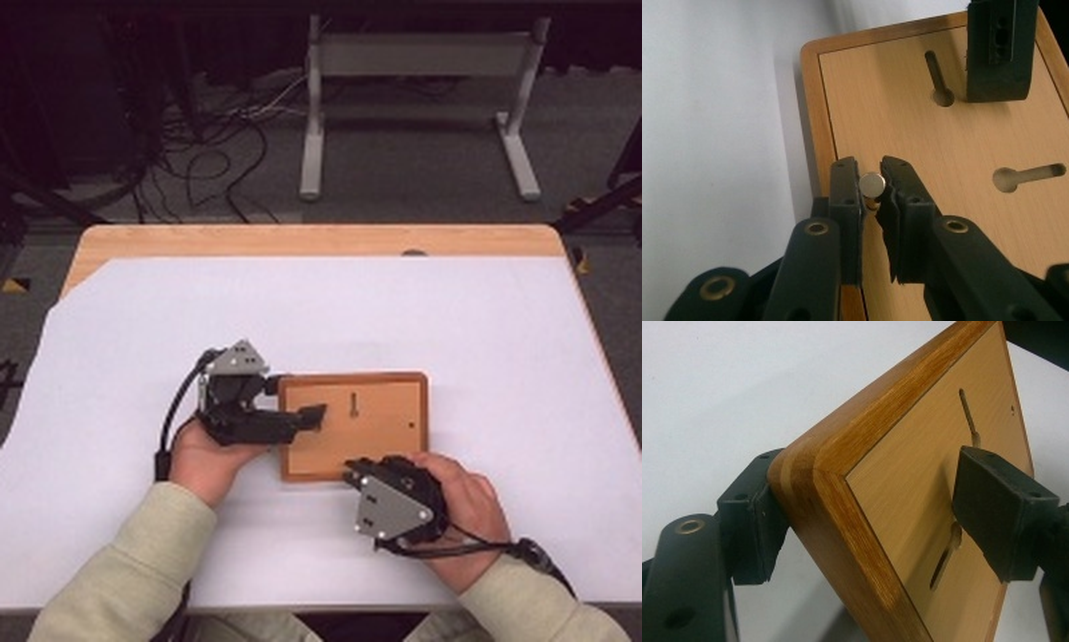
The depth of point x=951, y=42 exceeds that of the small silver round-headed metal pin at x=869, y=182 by 4.1 centimeters.
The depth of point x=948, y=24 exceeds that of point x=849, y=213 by 5.7 centimeters.
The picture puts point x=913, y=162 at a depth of 11.1 centimeters.
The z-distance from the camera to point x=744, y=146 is 11.9 centimeters.
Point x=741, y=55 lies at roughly 13.0 centimeters from the camera.
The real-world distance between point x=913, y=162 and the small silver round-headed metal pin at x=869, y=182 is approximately 3.0 centimeters.
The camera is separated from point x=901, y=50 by 12.9 centimeters.
